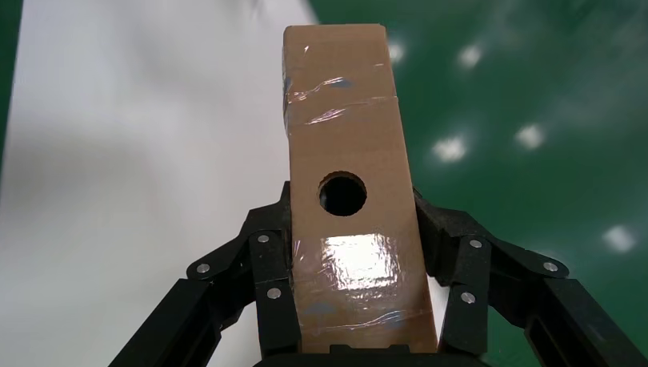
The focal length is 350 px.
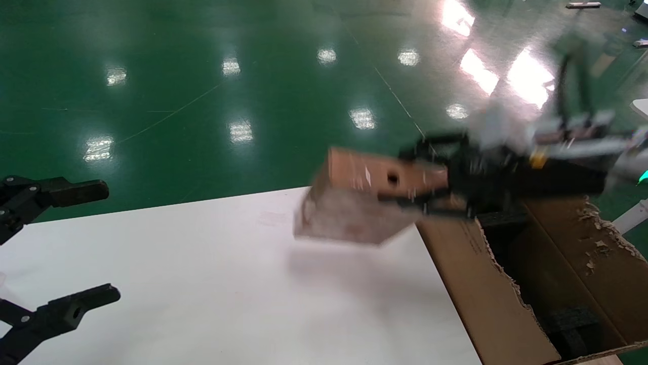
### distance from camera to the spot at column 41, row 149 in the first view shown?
509 millimeters

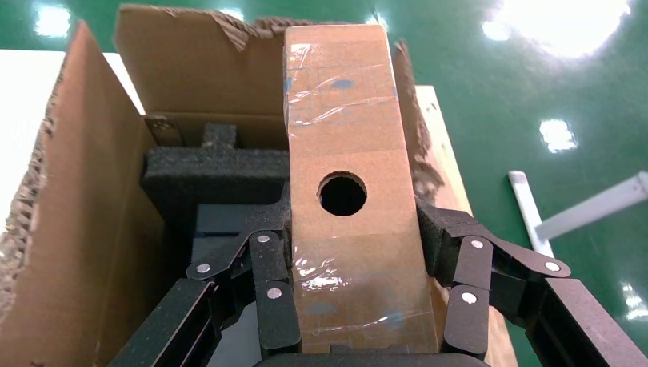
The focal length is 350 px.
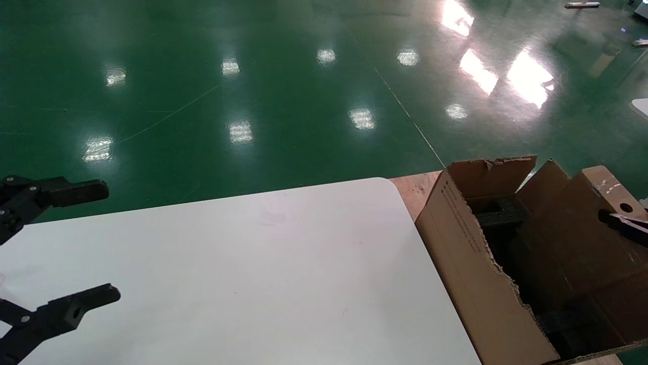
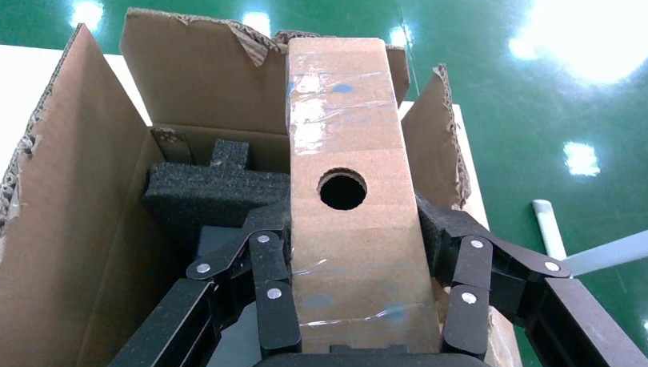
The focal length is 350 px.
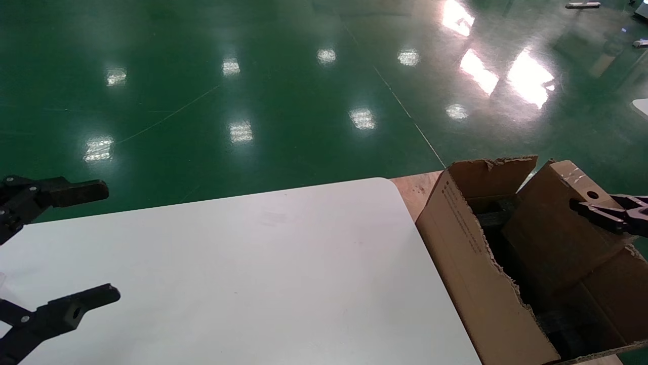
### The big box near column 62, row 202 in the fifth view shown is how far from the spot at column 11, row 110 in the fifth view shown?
249 millimeters

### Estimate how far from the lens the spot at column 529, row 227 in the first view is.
611 millimeters

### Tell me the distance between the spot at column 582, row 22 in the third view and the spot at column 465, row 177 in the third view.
1379 millimeters

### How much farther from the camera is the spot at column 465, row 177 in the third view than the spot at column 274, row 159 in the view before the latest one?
945 millimeters

